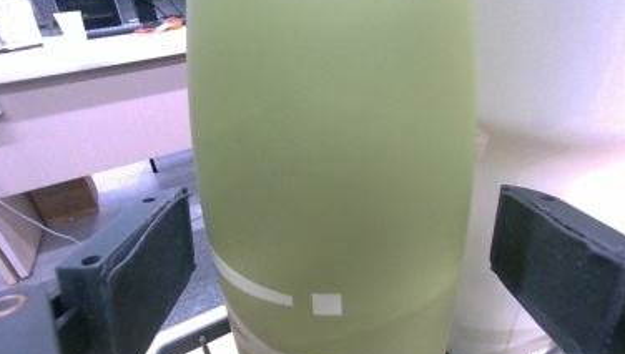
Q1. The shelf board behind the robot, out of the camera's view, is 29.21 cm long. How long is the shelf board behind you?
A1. The shelf board is 29.21 cm long.

Q2. Depth to the green bottle located at column 333, row 168, please. Answer in cm. Leave out the unit.
A2. 6.6

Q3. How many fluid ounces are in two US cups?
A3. 16 fluid ounces

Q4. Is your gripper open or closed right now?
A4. It is open.

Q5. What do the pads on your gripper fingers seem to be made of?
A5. They seem to be made of dark rubber or plastic.

Q6. If I'm looking through this camera, how far away is the spot at column 190, row 160? Answer in cm. Leave out the unit.
A6. 209.1

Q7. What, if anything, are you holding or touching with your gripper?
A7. A rounded green object is between my fingers, but I can't tell whether they are touching it.

Q8. How far is the spot at column 486, row 293 from where the picture was taken? Answer in cm. Leave out the unit.
A8. 15.4

Q9. The spot at column 466, row 60 to the green bottle located at column 333, row 168, how far? Answer in cm. Leave out the unit.
A9. 2.9

